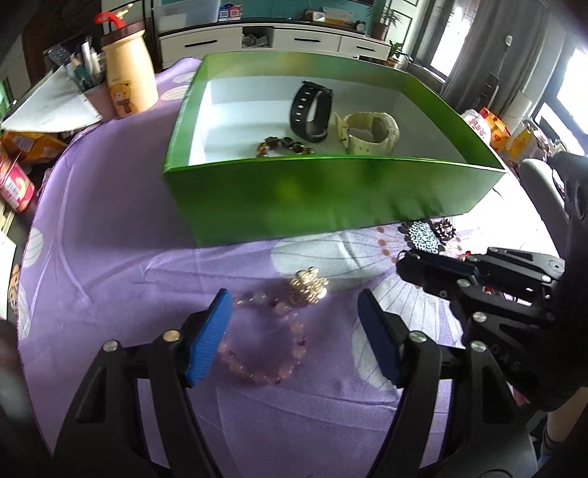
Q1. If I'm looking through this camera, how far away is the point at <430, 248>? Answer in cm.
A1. about 17.2cm

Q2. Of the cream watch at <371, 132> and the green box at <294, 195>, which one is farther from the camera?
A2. the cream watch

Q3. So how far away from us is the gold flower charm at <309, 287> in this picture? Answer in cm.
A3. about 13.2cm

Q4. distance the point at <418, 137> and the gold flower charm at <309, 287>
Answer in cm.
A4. about 26.5cm

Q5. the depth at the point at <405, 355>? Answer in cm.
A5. about 6.7cm

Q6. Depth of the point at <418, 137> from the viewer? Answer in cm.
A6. about 25.9cm

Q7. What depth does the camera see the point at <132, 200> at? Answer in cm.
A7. about 15.8cm

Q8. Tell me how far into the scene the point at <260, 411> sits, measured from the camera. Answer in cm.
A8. about 9.9cm

